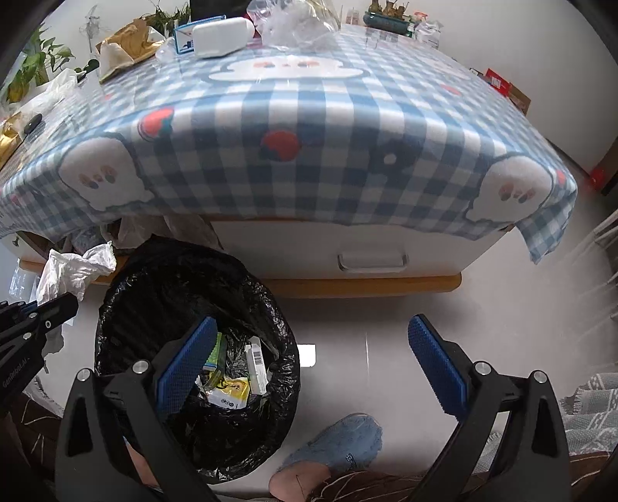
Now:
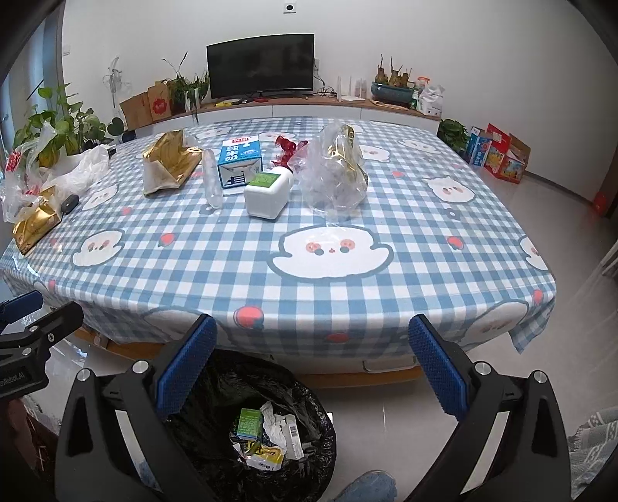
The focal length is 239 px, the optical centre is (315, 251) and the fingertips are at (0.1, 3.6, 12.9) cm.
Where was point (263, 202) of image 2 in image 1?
[211, 38]
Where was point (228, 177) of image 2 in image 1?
[185, 41]
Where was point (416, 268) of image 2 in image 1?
[402, 87]
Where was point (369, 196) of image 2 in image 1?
[342, 47]
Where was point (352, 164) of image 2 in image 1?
[320, 4]
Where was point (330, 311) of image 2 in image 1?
[269, 97]
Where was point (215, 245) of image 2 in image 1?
[151, 83]
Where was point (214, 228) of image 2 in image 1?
[156, 74]
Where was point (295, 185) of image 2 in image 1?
[256, 38]
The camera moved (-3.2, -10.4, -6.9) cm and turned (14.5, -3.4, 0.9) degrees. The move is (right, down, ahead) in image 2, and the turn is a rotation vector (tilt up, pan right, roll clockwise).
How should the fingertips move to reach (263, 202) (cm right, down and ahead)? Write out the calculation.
Same point in image 1: (211, 38)
Lens distortion: too large to triangulate
Estimated depth ≈ 25.8 cm
Right of the camera ≈ -5.8 cm
Down from the camera ≈ -5.4 cm
From the fingertips = (right, down, depth) − fingertips = (-5.8, -5.4, 25.8) − (0.1, 3.6, 12.9) = (-5.9, -9.0, 12.9) cm
If I closed now, would that point be between the fingertips? no
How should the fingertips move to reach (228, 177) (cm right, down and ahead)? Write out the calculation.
Same point in image 1: (185, 41)
Lens distortion: too large to triangulate
Estimated depth ≈ 31.8 cm
Right of the camera ≈ -12.6 cm
Down from the camera ≈ -10.8 cm
From the fingertips = (right, down, depth) − fingertips = (-12.6, -10.8, 31.8) − (0.1, 3.6, 12.9) = (-12.7, -14.4, 18.9) cm
If I closed now, would that point be between the fingertips? no
